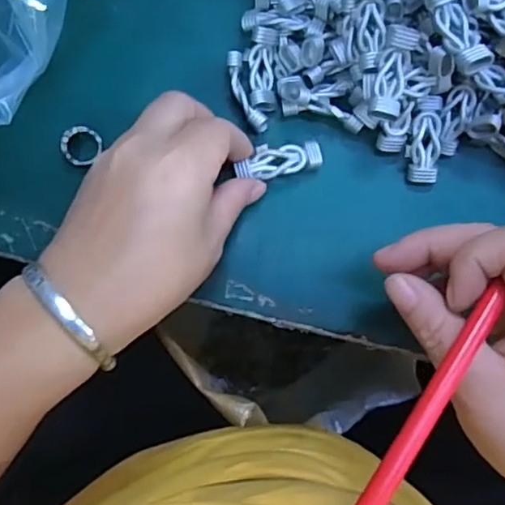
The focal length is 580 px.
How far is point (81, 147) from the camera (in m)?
0.304
